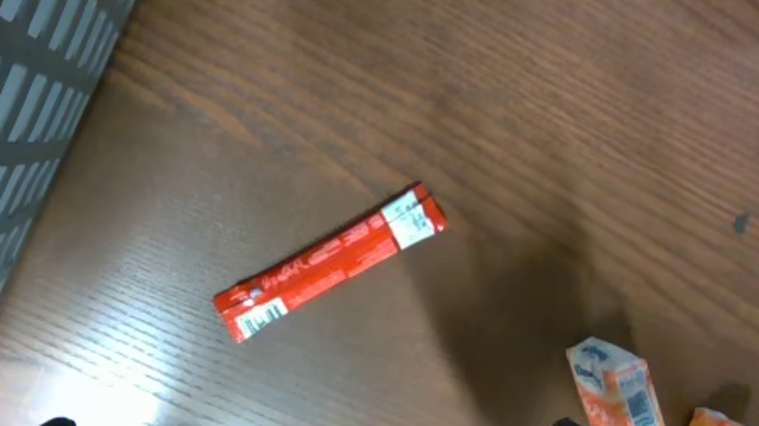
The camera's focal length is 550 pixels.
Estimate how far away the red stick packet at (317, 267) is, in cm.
35.8
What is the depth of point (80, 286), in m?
0.35
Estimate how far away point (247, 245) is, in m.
0.36
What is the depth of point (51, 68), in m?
0.20
